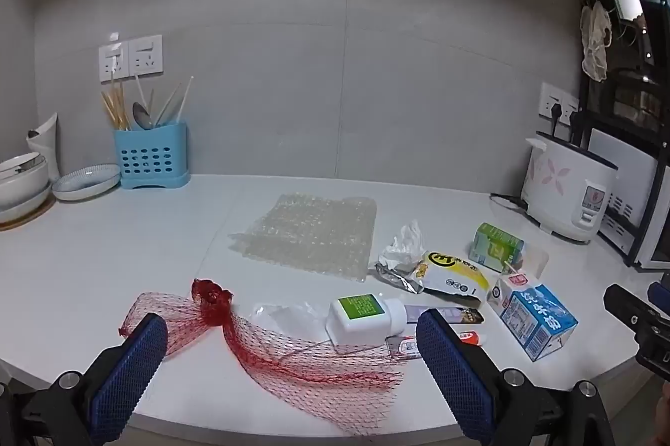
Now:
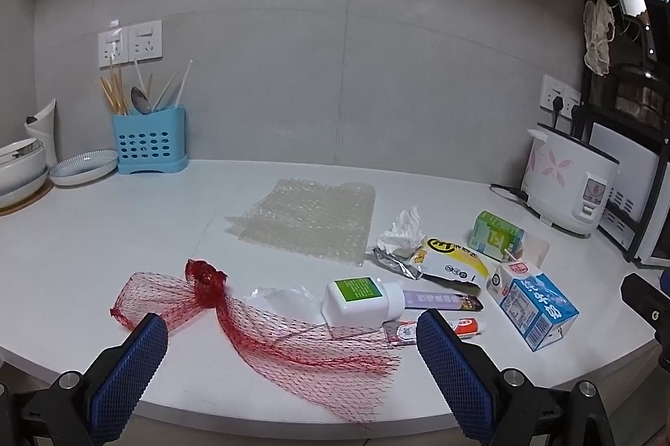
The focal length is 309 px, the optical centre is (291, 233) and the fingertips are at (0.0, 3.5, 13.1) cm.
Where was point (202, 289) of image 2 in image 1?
[208, 308]
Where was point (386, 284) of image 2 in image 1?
[388, 300]
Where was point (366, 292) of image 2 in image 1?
[369, 309]
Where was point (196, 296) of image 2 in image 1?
[202, 315]
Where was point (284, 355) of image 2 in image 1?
[290, 372]
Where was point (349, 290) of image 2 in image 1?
[352, 307]
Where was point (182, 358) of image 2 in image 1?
[189, 375]
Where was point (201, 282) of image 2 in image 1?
[208, 301]
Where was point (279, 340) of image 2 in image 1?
[285, 358]
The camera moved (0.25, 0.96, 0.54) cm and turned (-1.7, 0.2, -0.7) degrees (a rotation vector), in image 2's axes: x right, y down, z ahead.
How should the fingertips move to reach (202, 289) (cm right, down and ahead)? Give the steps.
In image 1: (208, 308)
Lens distortion: small
Corrected for the turn = (208, 308) rotated by (1.7, -0.2, 0.7) degrees = (207, 297)
Shift in y = 297 − 289 = 8 px, too small to triangulate
Depth by eye ≈ 28.2 cm
Right of the camera ≈ -8.5 cm
Down from the camera ≈ 5.4 cm
From the fingertips = (right, down, depth) − fingertips = (-8.5, 5.4, 28.2) − (0.0, 3.5, 13.1) = (-8.5, 1.9, 15.1) cm
Between the fingers? no
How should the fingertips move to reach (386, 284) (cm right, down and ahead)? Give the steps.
In image 1: (388, 300)
Lens distortion: small
Corrected for the turn = (388, 300) rotated by (1.7, -0.2, 0.7) degrees = (385, 292)
Shift in y = 292 − 284 = 8 px, too small to triangulate
Depth by eye ≈ 26.9 cm
Right of the camera ≈ 8.6 cm
Down from the camera ≈ 4.7 cm
From the fingertips = (right, down, depth) − fingertips = (8.6, 4.7, 26.9) − (0.0, 3.5, 13.1) = (8.6, 1.2, 13.8) cm
Between the fingers? no
